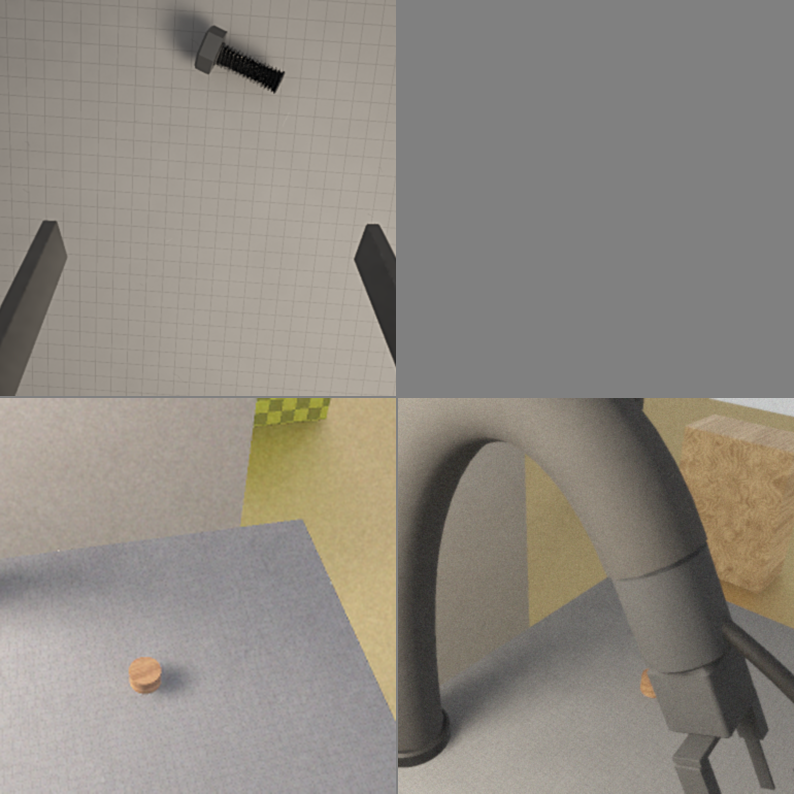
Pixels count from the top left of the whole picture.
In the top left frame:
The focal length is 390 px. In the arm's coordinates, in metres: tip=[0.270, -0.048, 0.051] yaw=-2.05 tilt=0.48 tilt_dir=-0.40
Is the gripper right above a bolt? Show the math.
Bolt: at (231, 59)
Spot straight below the gripper: (217, 177)
Error right in the image: about 0.005 m
Error up in the image: about 0.058 m
Image right, in the arm's axes = (cos(yaw), sin(yaw)) = (cos(-2.05), sin(-2.05)) = (-0.461, -0.887)
Image up, in the arm's axes = (-sin(yaw), cos(yaw)) = (0.887, -0.461)
Move = error right * image right + error up * image up = 0.005 * (-0.461, -0.887) + 0.058 * (0.887, -0.461) = (0.049, -0.031) m
Target = tip + move = (0.270, -0.048) + (0.049, -0.031) = (0.319, -0.079) m
Distance to move = sqrt(0.049^2 + (-0.031)^2) = 0.058 m
Lined up (within 0.02 m)? 0.058 >= 0.02, so no
